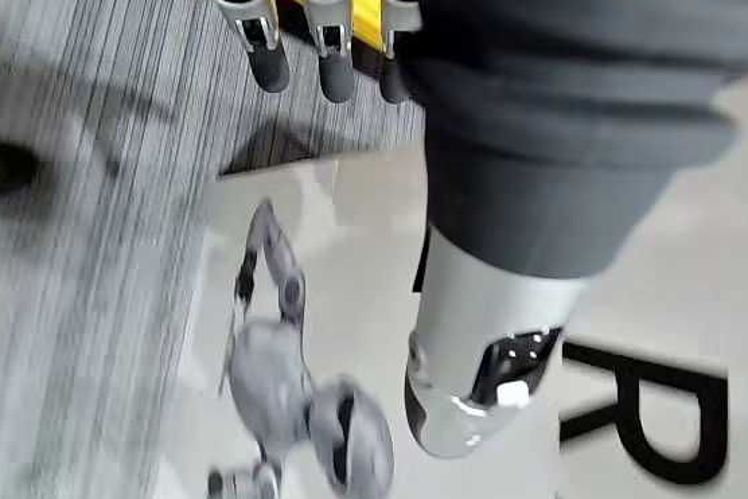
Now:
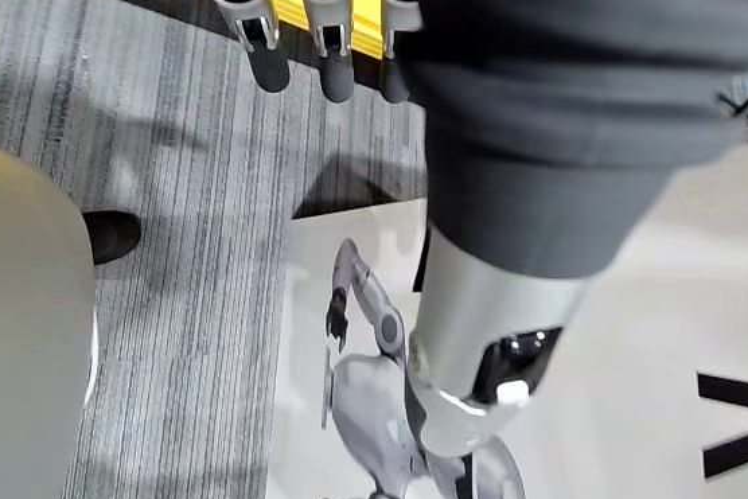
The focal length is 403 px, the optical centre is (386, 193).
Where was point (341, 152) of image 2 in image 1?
[280, 114]
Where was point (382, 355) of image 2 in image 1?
[283, 318]
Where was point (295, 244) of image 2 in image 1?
[216, 201]
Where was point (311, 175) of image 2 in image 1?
[244, 133]
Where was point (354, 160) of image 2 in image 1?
[293, 124]
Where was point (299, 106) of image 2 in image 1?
[237, 58]
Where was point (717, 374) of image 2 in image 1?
[582, 337]
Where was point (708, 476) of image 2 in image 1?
[562, 446]
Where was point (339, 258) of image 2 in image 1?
[255, 218]
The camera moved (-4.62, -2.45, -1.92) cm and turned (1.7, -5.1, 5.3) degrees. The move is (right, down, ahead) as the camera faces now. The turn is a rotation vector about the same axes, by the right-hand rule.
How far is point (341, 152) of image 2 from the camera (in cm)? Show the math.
In image 1: (280, 114)
Lens distortion: small
Without the rotation = (280, 114) rotated by (-1.7, 5.1, -5.3) degrees = (312, 136)
Disparity in x = 312 - 341 = -29 px
Pixels from centre = 312 - 386 = -74 px
Depth = (focal length · move right - pixels from centre · move ahead) / disparity = (403 · (-4.62) - (-74) · (-1.92)) / (-29) = (-1861.86 - 142.08) / (-29) = -2003.94 / (-29) = 69.1 cm
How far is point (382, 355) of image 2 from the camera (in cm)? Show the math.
In image 1: (283, 318)
Lens distortion: small
Without the rotation = (283, 318) rotated by (-1.7, 5.1, -5.3) degrees = (332, 336)
Disparity in x = 332 - 382 = -50 px
Pixels from centre = 332 - 386 = -54 px
Depth = (focal length · move right - pixels from centre · move ahead) / disparity = (403 · (-4.62) - (-54) · (-1.92)) / (-50) = (-1861.86 - 103.68) / (-50) = -1965.54 / (-50) = 39.3 cm
